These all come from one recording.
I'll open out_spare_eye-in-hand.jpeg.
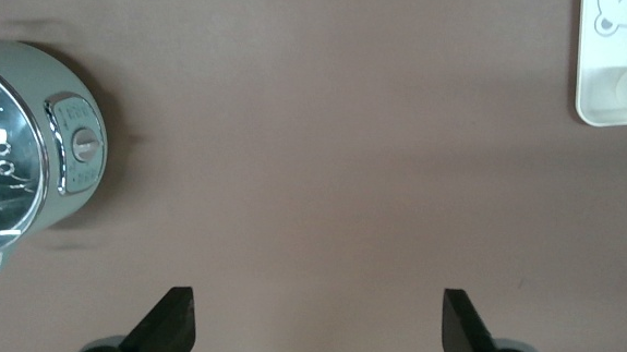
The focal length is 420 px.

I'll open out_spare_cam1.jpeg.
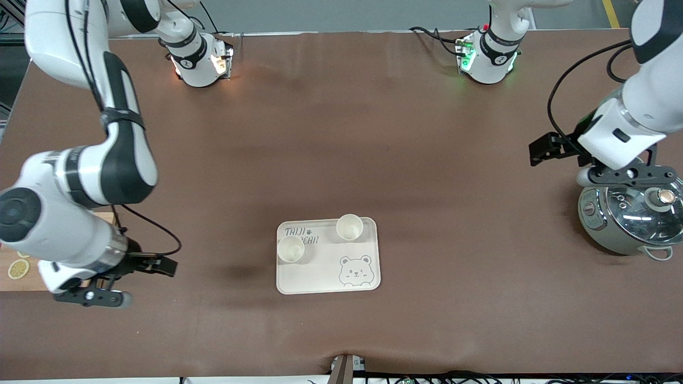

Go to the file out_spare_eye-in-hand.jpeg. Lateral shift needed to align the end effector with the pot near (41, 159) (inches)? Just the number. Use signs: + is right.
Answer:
-12.4
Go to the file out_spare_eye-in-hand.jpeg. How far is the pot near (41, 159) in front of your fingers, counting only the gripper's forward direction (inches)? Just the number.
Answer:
11.4
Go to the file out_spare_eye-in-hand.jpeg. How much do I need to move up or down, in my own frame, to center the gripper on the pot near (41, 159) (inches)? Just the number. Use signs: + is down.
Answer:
-1.1
